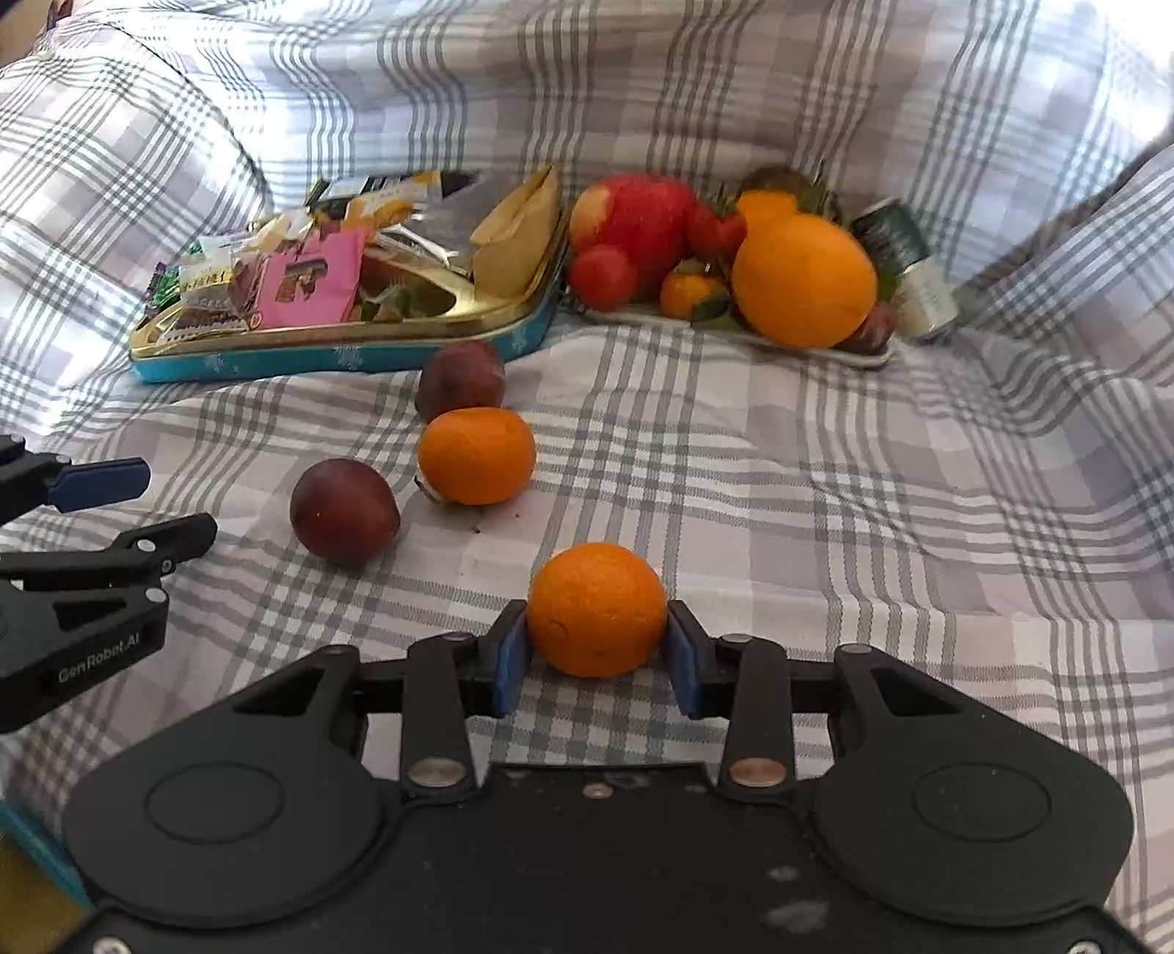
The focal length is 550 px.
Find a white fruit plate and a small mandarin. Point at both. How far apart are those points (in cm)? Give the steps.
White fruit plate: pixel (872, 359), depth ≈ 26.1 cm
Small mandarin: pixel (596, 609), depth ≈ 12.3 cm
Gap in the image plane ≈ 17.3 cm
Depth gap = 26.1 − 12.3 = 13.8 cm
Distance = √(gap in the image plane² + depth gap²) = √(17.3² + 13.8²) = 22.1 cm
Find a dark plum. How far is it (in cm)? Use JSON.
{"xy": [344, 510], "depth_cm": 16.5}
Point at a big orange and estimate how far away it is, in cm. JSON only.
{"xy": [804, 282], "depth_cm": 22.6}
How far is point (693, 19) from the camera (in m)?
0.238
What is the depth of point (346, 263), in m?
0.267
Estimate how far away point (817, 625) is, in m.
0.166
